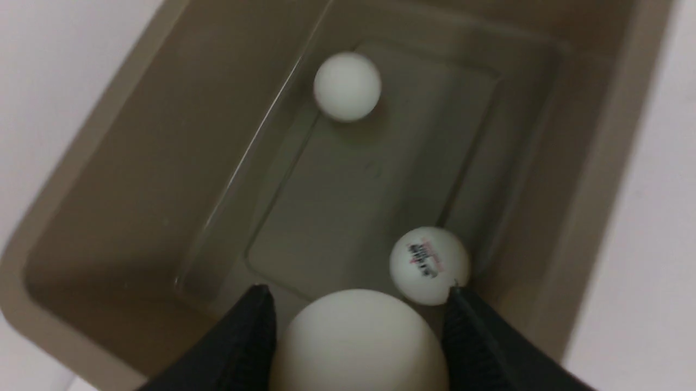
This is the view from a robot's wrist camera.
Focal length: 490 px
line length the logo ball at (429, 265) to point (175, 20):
19.0 centimeters
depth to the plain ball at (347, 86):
29.3 centimeters
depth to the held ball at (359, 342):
11.0 centimeters
